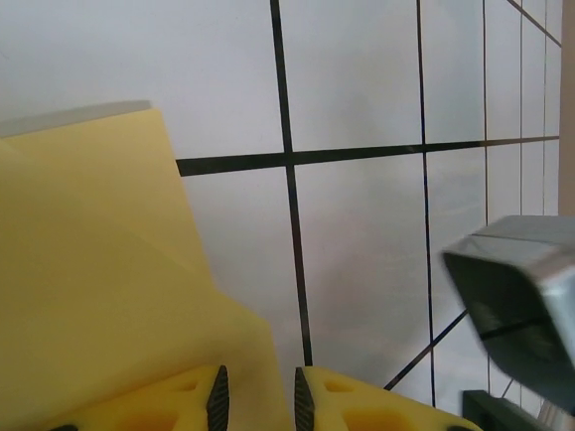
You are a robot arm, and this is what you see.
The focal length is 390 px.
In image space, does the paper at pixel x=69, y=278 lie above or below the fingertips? Above.
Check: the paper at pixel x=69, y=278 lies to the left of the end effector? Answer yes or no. Yes.
